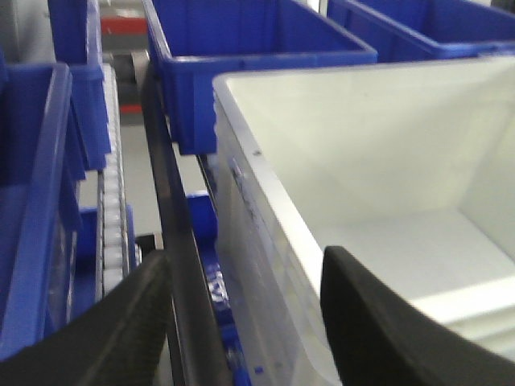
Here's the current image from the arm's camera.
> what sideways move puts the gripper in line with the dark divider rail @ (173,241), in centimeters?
8.3 left
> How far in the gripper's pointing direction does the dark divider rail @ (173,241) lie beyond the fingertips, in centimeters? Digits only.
31.6
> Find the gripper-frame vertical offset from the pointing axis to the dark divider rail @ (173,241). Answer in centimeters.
17.9 down
